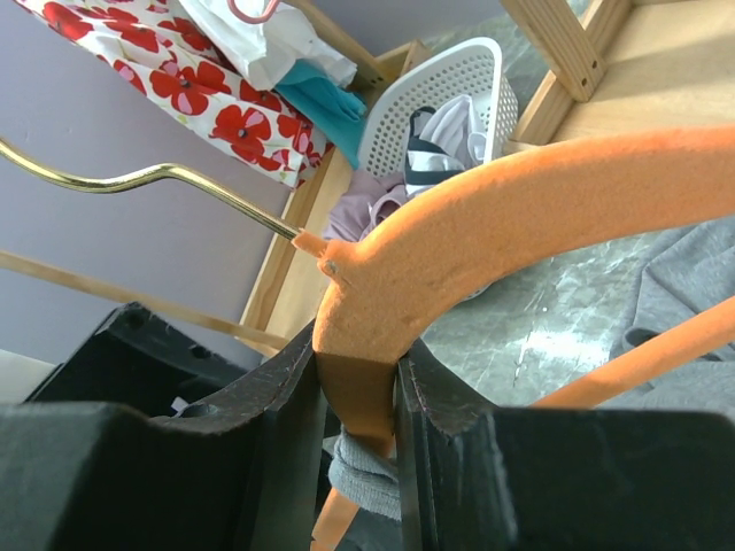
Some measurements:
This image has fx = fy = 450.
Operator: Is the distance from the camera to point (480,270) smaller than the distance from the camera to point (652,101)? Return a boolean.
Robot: True
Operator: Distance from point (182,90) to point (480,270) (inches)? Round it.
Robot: 17 inches.
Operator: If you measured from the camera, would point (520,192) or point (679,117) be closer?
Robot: Point (520,192).
